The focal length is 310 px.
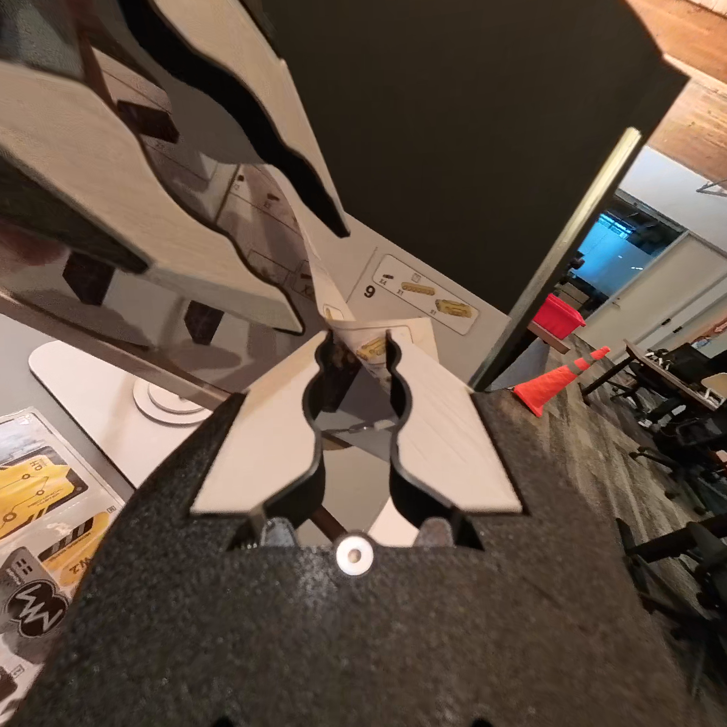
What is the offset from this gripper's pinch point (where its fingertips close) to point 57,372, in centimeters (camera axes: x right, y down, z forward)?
(-28.8, 2.2, 13.4)

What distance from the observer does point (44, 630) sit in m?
0.182

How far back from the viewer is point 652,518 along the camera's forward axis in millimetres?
2246

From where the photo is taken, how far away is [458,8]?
156 mm

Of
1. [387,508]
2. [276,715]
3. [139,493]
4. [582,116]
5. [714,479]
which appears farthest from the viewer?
[714,479]

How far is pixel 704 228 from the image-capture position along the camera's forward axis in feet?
15.470

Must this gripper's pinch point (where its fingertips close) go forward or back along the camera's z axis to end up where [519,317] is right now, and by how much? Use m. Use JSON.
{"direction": "forward", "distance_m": 0.044}

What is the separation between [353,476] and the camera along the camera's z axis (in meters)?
0.367

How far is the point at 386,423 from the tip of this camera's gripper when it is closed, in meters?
0.077

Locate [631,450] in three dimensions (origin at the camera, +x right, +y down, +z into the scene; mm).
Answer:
(2742, 888, 3118)

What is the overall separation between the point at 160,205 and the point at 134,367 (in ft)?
0.430

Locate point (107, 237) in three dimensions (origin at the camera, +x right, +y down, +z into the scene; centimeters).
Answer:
(-6.3, -3.1, 7.5)

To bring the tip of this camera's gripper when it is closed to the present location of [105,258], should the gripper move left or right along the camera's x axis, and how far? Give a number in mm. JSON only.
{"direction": "left", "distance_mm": 65}

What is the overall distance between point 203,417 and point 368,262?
247 mm

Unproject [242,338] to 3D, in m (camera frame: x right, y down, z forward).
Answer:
(-0.072, -0.015, 0.180)

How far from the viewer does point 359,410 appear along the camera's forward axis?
0.203 metres

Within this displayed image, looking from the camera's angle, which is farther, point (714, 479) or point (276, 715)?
point (714, 479)

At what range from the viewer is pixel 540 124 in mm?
172

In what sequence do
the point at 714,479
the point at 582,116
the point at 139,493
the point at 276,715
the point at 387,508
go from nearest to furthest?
the point at 276,715 → the point at 139,493 → the point at 582,116 → the point at 387,508 → the point at 714,479

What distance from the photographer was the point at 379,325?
0.469ft

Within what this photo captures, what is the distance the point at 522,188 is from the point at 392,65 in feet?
0.316

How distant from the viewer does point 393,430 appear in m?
0.206

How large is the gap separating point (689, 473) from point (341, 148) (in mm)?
4113

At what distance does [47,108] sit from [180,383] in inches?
5.20

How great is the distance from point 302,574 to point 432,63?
22.6 centimetres

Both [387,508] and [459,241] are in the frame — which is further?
[387,508]

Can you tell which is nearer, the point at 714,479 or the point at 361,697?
the point at 361,697
